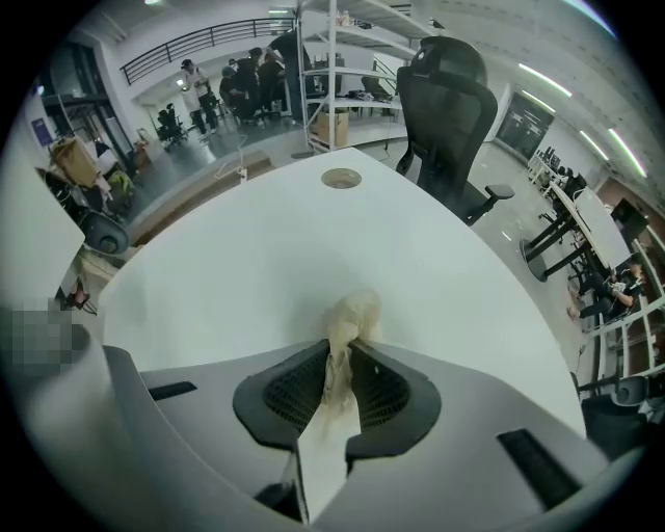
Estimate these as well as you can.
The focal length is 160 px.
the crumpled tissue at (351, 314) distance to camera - 10.8 centimetres.
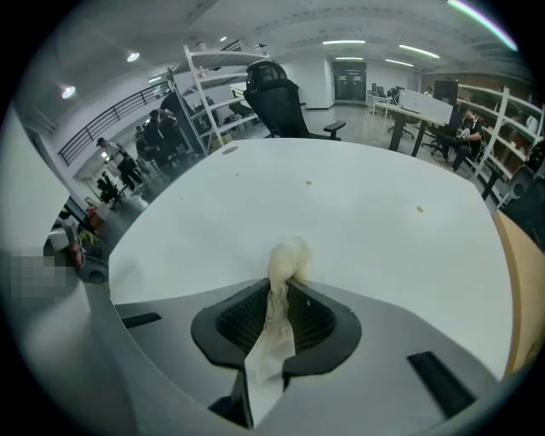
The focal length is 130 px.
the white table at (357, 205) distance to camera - 15.2 centimetres.
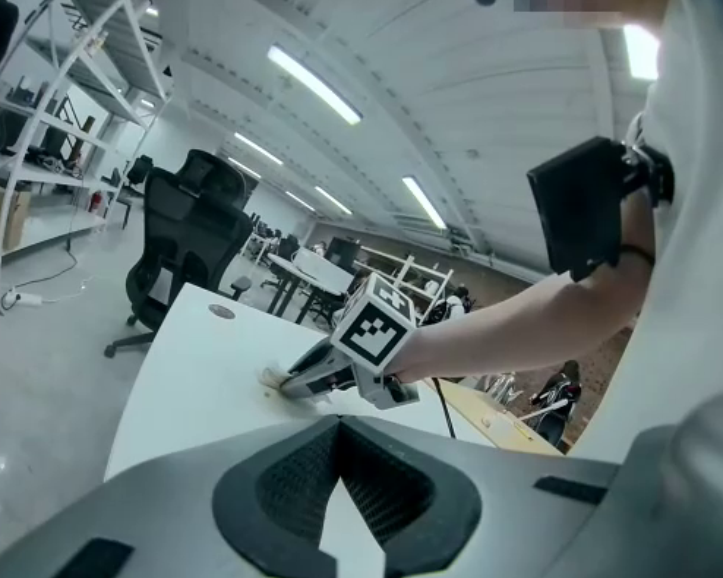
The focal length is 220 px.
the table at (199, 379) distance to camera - 20.5 centimetres.
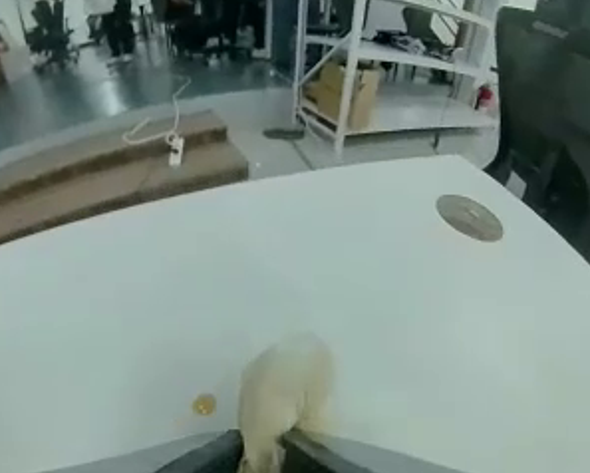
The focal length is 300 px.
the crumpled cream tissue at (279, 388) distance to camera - 10.1 centimetres.
